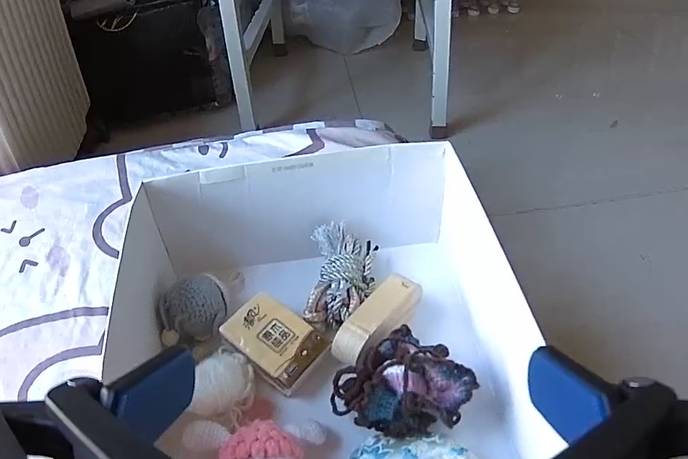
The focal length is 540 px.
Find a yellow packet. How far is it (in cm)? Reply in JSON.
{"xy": [270, 340], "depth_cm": 39.5}
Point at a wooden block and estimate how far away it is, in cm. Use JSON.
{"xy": [376, 319], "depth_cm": 39.9}
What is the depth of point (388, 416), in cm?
34.0
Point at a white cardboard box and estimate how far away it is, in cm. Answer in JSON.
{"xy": [273, 179], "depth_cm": 43.6}
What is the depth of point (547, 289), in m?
0.675
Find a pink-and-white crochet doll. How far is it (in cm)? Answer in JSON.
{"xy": [255, 452], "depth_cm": 31.5}
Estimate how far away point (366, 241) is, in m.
0.496
